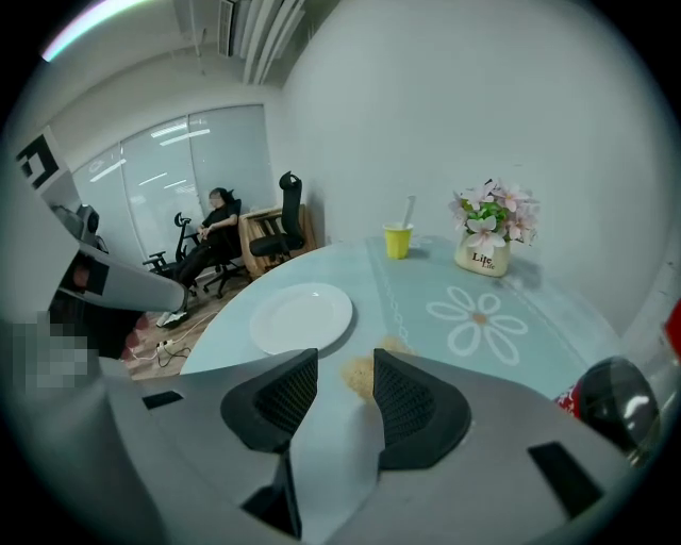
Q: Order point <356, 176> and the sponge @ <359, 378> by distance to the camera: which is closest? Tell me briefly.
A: Looks like the sponge @ <359, 378>.
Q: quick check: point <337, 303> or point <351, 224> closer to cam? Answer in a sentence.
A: That's point <337, 303>.
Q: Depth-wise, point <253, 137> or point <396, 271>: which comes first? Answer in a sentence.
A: Point <396, 271> is closer to the camera.
